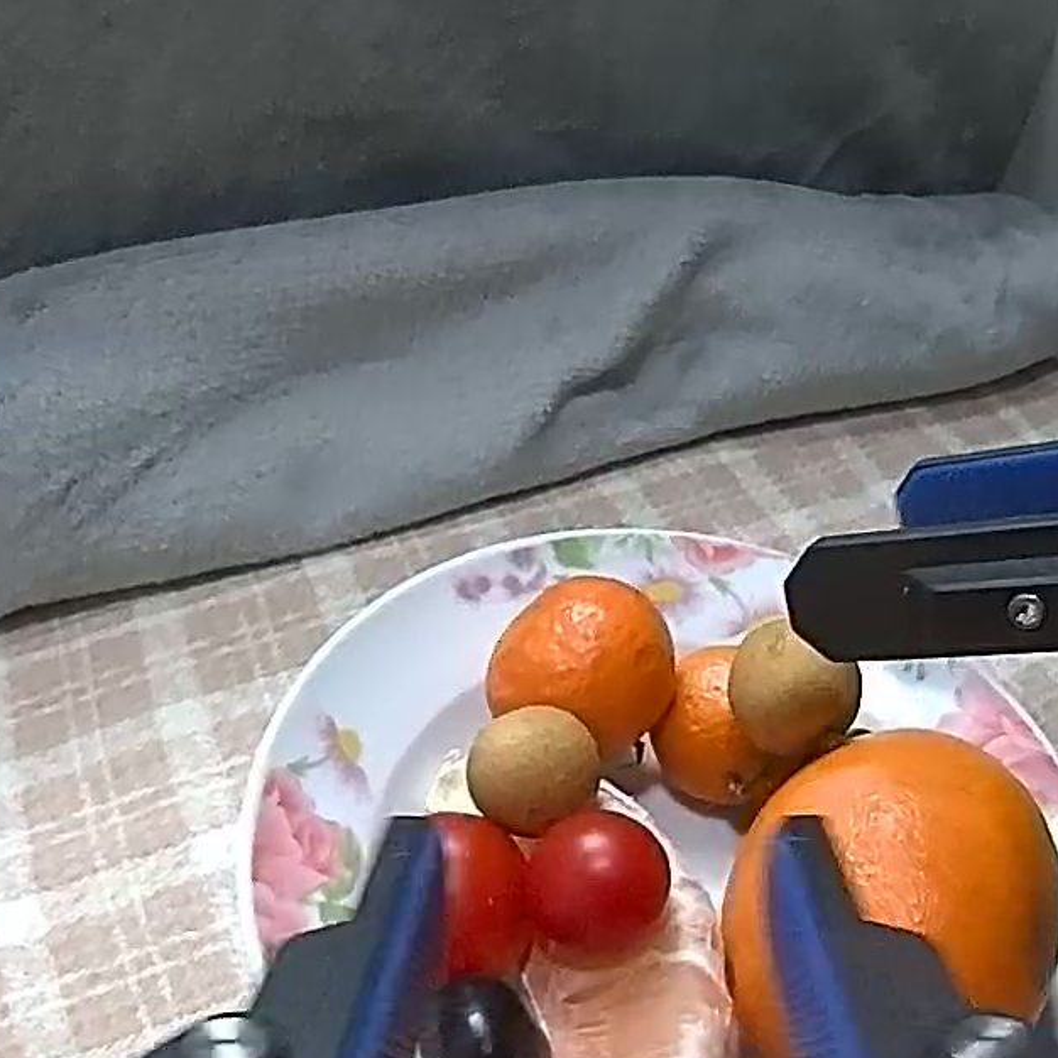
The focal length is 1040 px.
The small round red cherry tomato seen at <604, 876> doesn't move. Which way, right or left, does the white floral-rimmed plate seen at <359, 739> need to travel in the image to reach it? right
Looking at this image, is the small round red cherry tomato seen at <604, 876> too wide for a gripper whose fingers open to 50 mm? no
